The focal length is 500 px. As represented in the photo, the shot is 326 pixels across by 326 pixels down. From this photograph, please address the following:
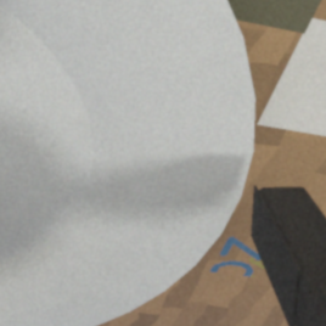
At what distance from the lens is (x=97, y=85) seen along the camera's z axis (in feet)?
0.515

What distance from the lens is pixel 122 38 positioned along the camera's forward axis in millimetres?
141

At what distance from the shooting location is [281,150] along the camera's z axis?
191 mm

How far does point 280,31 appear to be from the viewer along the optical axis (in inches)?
6.12

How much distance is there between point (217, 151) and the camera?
17.1 centimetres

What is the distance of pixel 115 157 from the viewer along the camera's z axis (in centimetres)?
17.9

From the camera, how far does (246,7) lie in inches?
5.86

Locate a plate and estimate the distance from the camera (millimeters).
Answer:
(3, 57), 150 millimeters

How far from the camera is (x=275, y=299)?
26.5 cm
